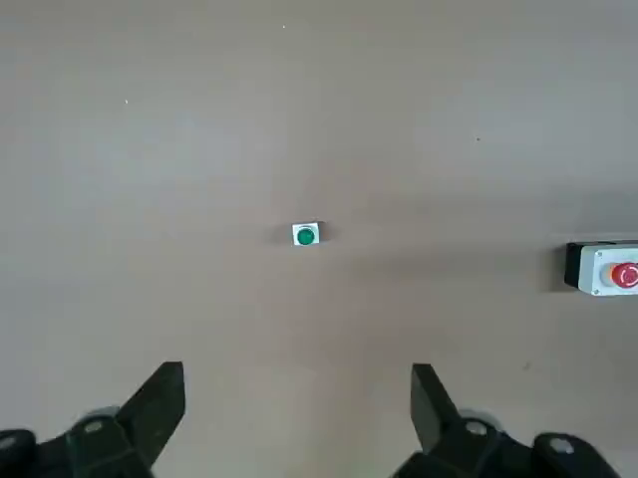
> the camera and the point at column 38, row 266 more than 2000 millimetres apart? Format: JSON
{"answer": false}
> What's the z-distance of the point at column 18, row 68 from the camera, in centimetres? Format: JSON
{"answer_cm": 56.2}
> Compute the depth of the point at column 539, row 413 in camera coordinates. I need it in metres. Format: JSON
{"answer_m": 0.676}
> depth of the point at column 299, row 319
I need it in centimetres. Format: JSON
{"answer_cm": 63.7}
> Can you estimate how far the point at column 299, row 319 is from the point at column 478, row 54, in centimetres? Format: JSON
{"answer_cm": 49.2}
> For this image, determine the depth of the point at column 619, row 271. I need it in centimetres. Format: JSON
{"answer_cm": 56.1}
